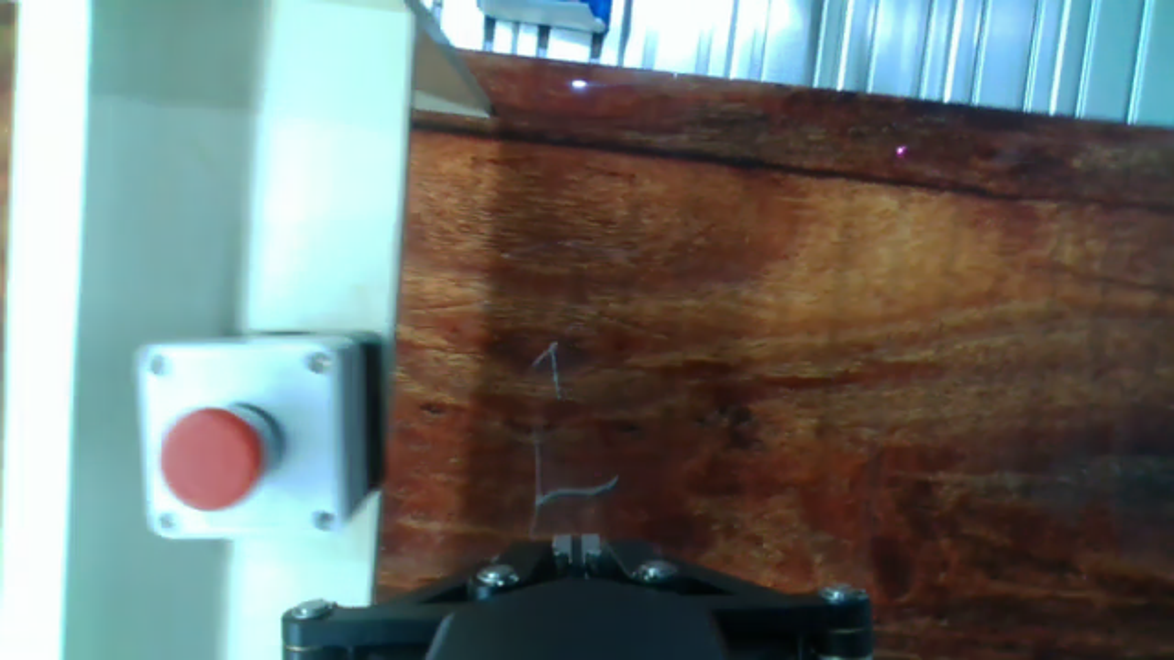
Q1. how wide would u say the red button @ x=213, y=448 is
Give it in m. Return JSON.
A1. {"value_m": 0.033}

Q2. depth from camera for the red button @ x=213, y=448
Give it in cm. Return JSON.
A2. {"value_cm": 27.3}

